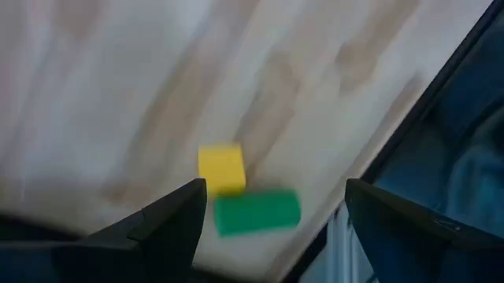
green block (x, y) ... <257, 210>
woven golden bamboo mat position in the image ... no woven golden bamboo mat in this image
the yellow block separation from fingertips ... 74 millimetres
